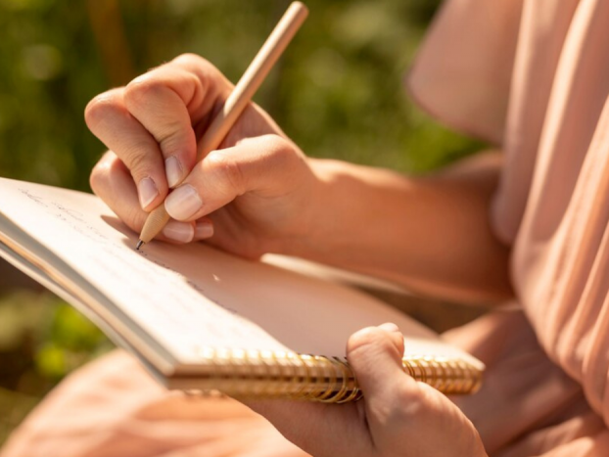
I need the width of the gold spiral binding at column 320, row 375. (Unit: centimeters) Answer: About 1.5 centimeters across.
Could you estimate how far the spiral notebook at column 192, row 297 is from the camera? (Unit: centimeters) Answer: The depth is 44.8 centimeters.
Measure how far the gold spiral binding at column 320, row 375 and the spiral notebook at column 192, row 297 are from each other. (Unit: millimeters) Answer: Just about 56 millimeters.
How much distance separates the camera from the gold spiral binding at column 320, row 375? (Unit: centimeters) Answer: 43.5 centimeters or so.
